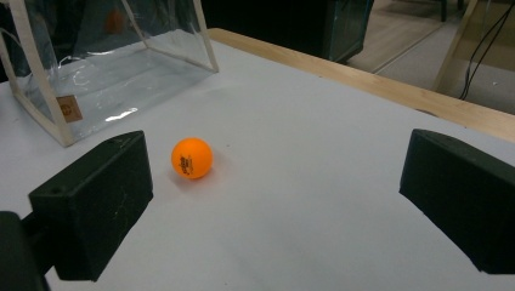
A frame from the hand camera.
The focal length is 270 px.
Input: What's the grasp width for the ball seen at [191, 159]? A rough figure will do. Reply in plain English.
Output: The width of the ball seen at [191, 159] is 4 cm.
Input: depth of the ball seen at [191, 159]
A rough figure will do. Reply in plain English.
Output: The distance between the lens and the ball seen at [191, 159] is 24 cm.
Input: Looking at this photo, what's the depth of the bag seen at [69, 108]? A rough figure will do. Reply in plain English.
Output: Relative to the camera, the bag seen at [69, 108] sits at a depth of 30 cm.
